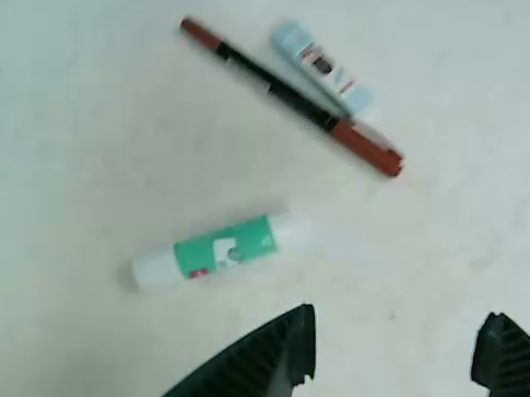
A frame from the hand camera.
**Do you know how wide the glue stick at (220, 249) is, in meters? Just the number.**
0.020

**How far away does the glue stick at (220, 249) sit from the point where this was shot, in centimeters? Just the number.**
24.4

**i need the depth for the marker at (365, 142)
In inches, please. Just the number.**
10.3

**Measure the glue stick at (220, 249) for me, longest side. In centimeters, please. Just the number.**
8.7

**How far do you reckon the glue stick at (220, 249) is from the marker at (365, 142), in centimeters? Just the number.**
9.4

